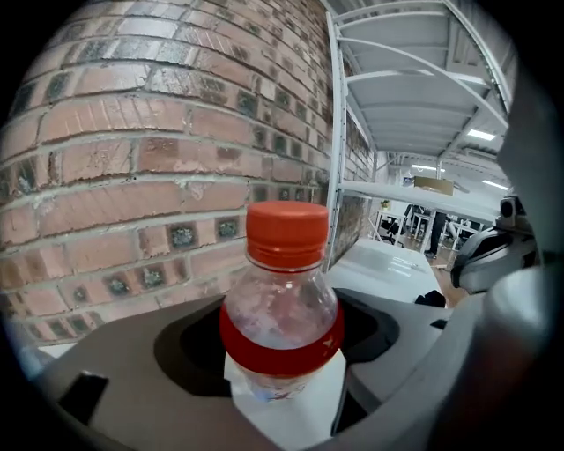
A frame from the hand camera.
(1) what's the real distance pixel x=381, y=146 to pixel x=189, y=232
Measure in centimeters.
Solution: 136.9 cm
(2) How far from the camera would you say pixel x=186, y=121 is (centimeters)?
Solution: 14.7 cm
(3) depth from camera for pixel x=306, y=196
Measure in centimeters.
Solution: 40.7 cm
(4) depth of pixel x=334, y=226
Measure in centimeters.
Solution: 45.7 cm
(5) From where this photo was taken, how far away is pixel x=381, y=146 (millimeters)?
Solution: 883 mm
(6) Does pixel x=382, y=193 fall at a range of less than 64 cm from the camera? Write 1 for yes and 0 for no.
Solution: 1
